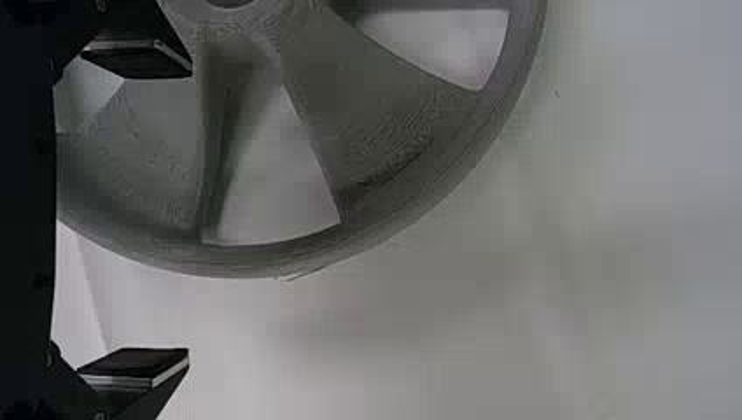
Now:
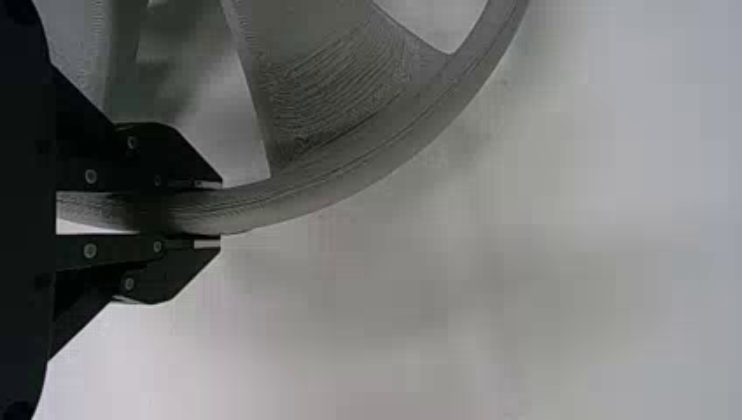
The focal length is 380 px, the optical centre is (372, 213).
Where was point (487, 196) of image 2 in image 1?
[541, 206]
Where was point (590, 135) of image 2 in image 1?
[638, 133]
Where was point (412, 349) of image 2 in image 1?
[486, 356]
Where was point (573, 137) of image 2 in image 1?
[620, 137]
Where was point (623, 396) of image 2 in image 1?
[705, 385]
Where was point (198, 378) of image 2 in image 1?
[300, 398]
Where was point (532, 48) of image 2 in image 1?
[568, 56]
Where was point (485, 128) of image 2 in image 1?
[531, 141]
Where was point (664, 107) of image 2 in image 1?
[714, 93]
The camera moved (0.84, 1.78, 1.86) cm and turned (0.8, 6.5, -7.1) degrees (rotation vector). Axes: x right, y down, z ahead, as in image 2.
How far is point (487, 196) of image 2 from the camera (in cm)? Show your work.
Match in image 1: (541, 206)
Lens distortion: small
Without the rotation = (541, 206) rotated by (-0.8, -6.5, 7.1) degrees = (491, 229)
Disparity in y = 229 - 196 = 33 px
Pixels from centre = 229 - 213 = 16 px
Depth = (focal length * move down - pixels from centre * move ahead) / disparity = (380 * 1.78 - 16 * 1.86) / 33 = (676.4 - 29.76) / 33 = 646.64 / 33 = 19.6 cm
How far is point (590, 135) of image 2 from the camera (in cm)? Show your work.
Match in image 1: (638, 133)
Lens distortion: small
Without the rotation = (638, 133) rotated by (-0.8, -6.5, 7.1) degrees = (585, 172)
Disparity in y = 172 - 135 = 37 px
Pixels from centre = 172 - 213 = -41 px
Depth = (focal length * move down - pixels from centre * move ahead) / disparity = (380 * 1.78 - (-41) * 1.86) / 37 = (676.4 - (-76.26)) / 37 = 752.66 / 37 = 20.3 cm
